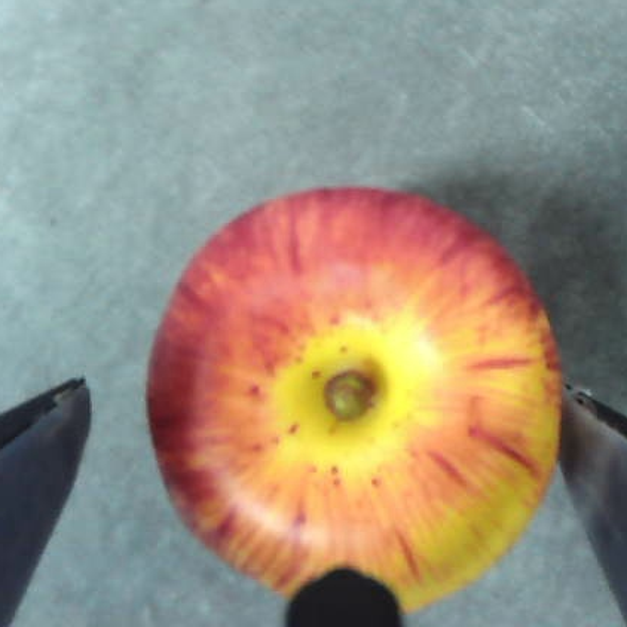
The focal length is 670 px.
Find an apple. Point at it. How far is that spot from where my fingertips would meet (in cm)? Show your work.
Where the fingertips would meet: pixel (335, 397), depth: about 13.4 cm
Apple: pixel (355, 390), depth: about 9.3 cm
Forward = object depth - fingertip depth = 9.3 - 13.4 = -4.1 cm
Right of the fingertips: about 0.3 cm
Down from the fingertips: about -0.9 cm
Distance = sqrt(forward^2 + right^2 + down^2) = sqrt((-4.1)^2 + 0.3^2 + (-0.9)^2) = 4.2 cm
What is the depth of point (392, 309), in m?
0.09
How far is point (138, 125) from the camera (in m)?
0.17
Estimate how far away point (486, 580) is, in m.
0.15
